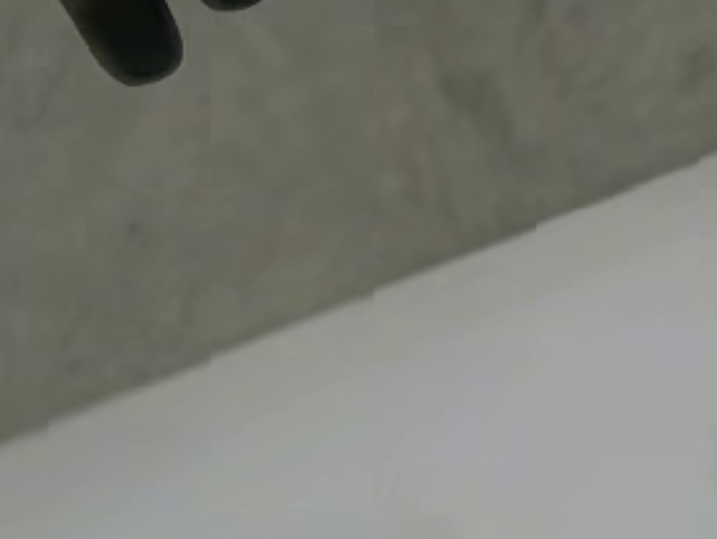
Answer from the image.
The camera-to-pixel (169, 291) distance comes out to 68 cm.
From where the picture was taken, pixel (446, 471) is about 48 cm away.
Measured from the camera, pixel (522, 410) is 51 cm away.
